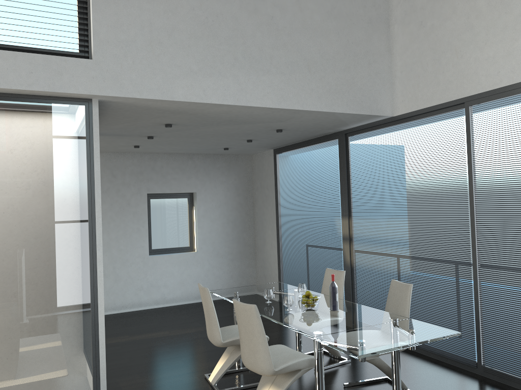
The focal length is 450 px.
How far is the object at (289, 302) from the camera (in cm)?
416.0
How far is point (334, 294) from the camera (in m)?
4.04
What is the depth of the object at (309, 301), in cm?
419.1
